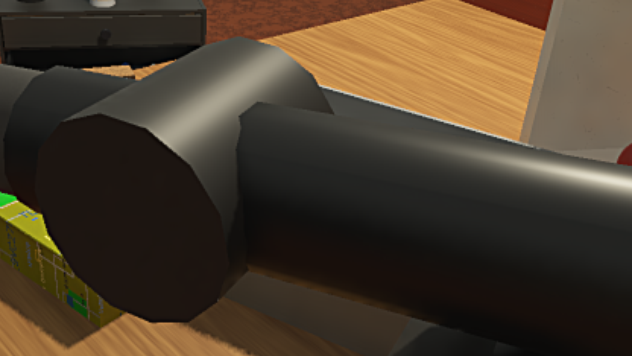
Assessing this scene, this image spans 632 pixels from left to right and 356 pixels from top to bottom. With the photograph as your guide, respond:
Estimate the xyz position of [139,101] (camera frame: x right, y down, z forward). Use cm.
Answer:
(-6.1, -2.6, 27.3)

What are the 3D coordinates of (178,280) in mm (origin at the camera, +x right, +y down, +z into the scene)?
(-49, 37, 280)

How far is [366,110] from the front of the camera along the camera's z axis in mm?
786

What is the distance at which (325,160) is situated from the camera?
0.261 meters

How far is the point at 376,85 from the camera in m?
1.004

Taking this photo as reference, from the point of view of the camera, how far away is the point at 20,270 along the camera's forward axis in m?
0.618

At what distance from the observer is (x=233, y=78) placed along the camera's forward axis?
11.74 inches

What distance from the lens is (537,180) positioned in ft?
0.778

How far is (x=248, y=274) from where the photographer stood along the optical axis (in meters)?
0.593

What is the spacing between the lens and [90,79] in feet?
1.042

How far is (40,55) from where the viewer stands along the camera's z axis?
2.156 meters
